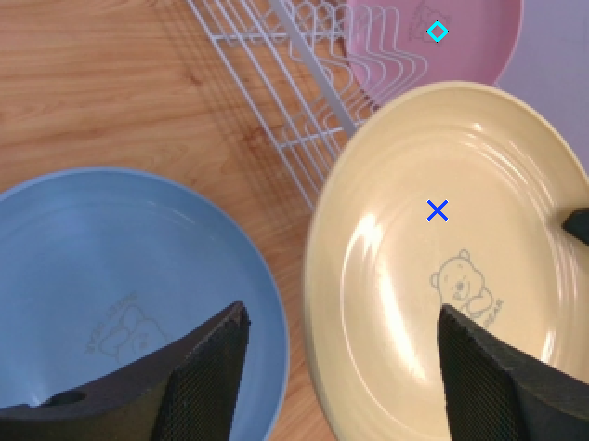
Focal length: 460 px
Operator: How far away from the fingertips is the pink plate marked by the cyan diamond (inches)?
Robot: Roughly 17.6 inches.
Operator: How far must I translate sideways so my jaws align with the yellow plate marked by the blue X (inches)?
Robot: 1.8 inches to the right.
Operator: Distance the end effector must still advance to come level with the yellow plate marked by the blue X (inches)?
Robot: Roughly 3.2 inches.
